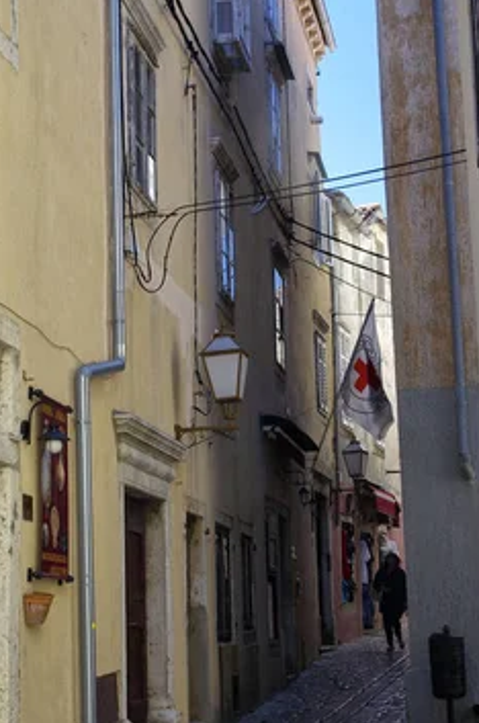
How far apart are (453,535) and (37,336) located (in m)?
6.24

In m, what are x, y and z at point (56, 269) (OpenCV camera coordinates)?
(-1.19, -0.60, 9.54)

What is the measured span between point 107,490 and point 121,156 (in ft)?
8.31

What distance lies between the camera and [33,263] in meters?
9.01

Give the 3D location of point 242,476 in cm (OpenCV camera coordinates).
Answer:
(4, 135, 1737)

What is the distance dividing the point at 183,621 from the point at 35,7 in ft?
20.3

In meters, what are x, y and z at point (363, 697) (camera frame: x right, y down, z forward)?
(1.55, 4.20, 18.46)

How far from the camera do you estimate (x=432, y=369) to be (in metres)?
14.4

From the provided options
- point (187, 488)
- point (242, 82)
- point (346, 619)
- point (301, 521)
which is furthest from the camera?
point (346, 619)

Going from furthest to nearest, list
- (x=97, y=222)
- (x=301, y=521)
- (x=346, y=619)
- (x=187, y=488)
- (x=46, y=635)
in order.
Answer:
(x=346, y=619) > (x=301, y=521) > (x=187, y=488) > (x=97, y=222) > (x=46, y=635)

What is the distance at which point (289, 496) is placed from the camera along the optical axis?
21.8 metres

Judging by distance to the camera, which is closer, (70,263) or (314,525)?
(70,263)

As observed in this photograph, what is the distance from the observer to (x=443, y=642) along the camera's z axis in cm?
1339

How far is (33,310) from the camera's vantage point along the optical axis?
897 centimetres

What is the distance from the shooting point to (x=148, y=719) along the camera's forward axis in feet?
41.0

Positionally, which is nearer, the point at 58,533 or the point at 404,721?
the point at 58,533

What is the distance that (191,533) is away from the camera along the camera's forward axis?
14.4 m

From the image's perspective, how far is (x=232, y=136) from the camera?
1780cm

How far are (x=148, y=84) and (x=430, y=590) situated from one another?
213 inches

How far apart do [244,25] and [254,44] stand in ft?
9.72

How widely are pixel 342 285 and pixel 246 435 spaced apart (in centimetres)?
1574

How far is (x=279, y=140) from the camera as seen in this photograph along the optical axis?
2234cm
